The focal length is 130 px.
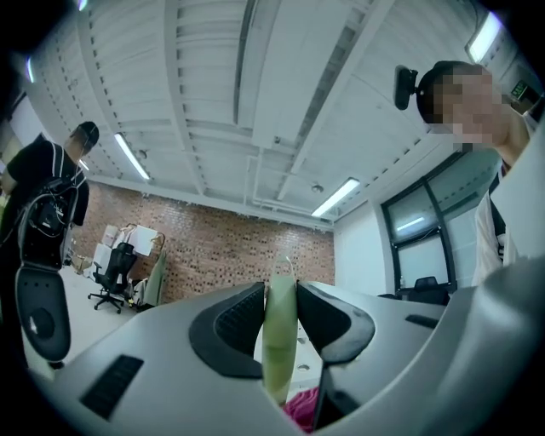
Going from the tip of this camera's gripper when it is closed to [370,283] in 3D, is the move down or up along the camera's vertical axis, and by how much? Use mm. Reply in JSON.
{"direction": "down", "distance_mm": 1091}

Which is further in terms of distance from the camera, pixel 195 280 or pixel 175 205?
pixel 175 205

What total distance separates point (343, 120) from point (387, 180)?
4.376 ft

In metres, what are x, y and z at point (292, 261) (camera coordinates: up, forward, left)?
(-0.946, 2.756, -0.310)

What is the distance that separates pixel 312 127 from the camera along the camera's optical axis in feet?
4.282

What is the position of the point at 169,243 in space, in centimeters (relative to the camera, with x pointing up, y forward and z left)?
(-51.9, 220.0, 226.4)

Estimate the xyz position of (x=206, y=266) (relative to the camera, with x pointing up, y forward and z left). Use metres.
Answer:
(-0.940, 2.252, 1.411)

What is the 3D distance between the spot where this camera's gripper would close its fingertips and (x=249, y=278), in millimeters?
2610

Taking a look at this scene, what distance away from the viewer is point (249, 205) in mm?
3021

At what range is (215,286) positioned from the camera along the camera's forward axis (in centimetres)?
215.1

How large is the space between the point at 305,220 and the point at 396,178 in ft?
6.966

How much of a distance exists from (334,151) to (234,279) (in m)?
2.846

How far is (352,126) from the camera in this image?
4.359 feet

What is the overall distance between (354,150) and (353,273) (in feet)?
7.524

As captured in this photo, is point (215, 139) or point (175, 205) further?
point (175, 205)

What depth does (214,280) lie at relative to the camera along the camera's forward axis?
7.182 ft

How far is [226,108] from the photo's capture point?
4.206 ft

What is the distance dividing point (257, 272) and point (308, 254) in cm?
124.5

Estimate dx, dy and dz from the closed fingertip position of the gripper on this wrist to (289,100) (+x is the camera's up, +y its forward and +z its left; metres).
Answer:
(1.146, 0.840, -0.090)

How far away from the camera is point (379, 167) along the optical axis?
1798mm

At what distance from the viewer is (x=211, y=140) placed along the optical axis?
5.725ft

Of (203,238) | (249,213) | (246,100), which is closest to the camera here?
(246,100)

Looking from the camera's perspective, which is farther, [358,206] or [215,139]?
[358,206]

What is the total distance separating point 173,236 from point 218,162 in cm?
181.2

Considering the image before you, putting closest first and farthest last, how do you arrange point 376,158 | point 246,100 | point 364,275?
point 246,100, point 376,158, point 364,275

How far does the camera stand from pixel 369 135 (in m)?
1.377

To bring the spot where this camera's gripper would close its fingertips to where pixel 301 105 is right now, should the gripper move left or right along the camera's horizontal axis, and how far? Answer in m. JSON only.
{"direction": "right", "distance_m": 0.213}
